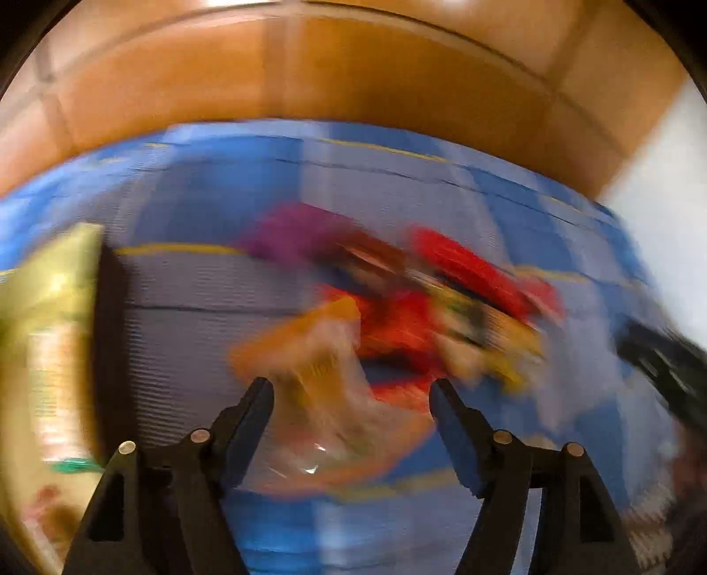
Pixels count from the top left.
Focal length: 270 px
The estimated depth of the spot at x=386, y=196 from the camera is 9.1 in.
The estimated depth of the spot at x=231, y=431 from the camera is 2.9 in.
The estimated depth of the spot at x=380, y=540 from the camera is 4.4 in.
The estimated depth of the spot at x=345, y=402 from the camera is 5.5 in.
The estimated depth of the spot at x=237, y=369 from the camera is 5.6 in.
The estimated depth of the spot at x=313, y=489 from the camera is 4.8 in.
